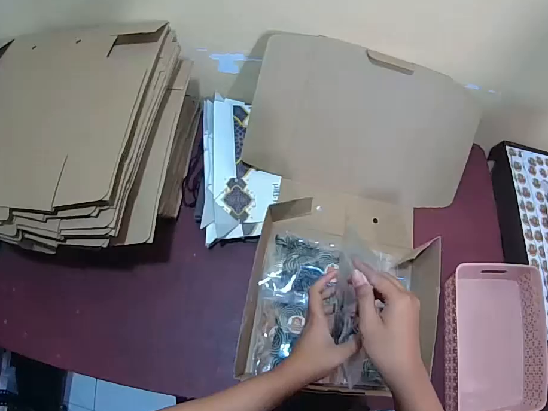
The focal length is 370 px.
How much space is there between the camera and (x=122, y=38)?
605 mm

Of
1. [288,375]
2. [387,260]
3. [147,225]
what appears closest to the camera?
[288,375]

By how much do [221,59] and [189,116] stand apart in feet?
0.495

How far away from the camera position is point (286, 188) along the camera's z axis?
2.553 feet

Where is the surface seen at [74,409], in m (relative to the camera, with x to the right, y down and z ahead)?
(-0.848, 0.834, 1.186)

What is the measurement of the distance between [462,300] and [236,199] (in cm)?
48.5

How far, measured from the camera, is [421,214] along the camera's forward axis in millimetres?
773

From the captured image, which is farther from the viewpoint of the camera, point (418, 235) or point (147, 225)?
point (418, 235)

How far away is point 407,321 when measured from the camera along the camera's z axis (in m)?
0.345

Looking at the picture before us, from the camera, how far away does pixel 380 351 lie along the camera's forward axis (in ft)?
1.126

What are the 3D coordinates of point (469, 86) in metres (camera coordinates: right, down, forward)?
(0.422, -0.262, 0.688)

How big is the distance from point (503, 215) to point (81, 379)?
5.114 feet

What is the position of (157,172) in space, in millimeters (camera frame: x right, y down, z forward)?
(-199, -56, 603)

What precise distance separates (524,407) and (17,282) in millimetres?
1150

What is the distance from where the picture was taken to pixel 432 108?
72.6 centimetres

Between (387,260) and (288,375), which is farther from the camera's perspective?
(387,260)

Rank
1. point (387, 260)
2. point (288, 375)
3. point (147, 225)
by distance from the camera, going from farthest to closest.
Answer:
point (387, 260), point (147, 225), point (288, 375)

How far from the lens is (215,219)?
707 millimetres

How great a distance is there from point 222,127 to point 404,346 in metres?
0.593

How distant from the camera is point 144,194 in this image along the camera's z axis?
586 mm

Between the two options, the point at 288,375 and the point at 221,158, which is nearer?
the point at 288,375

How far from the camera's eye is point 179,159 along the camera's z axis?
0.772m

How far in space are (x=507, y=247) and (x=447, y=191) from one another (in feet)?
0.694
